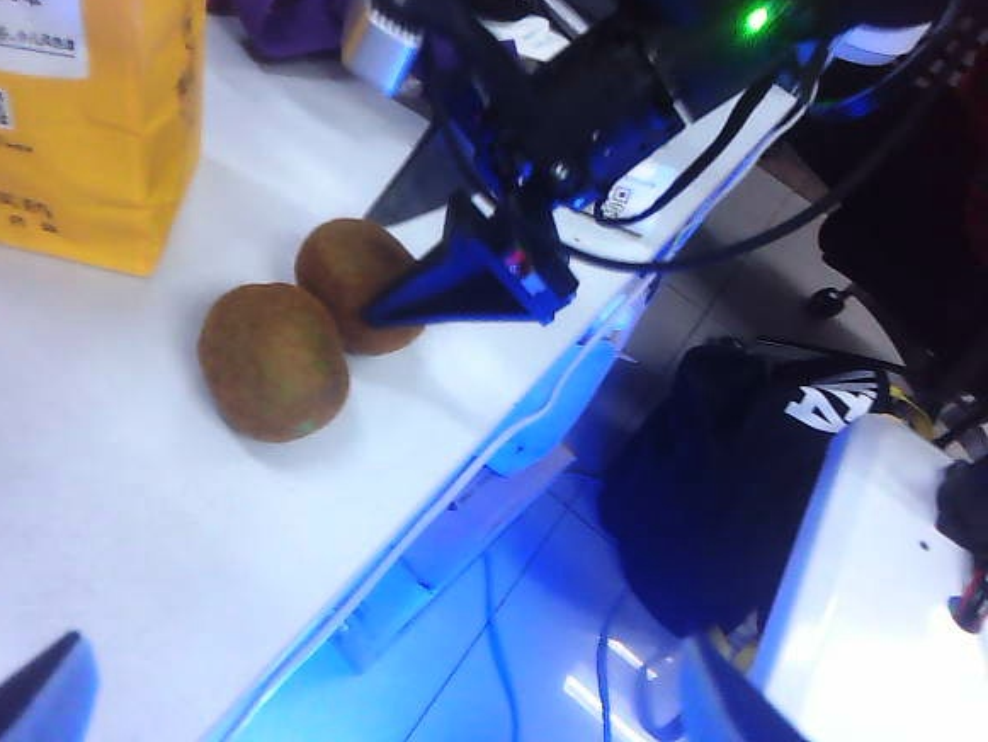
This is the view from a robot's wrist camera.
- depth at the bag seen at (53, 79): 27.8 centimetres
- the plain kiwifruit seen at (347, 269) left-right relation to gripper: left
- finger alignment to the bag seen at (53, 79): 13.8 centimetres to the left / 2.5 centimetres up
- the plain kiwifruit seen at (347, 269) depth: 35.1 centimetres
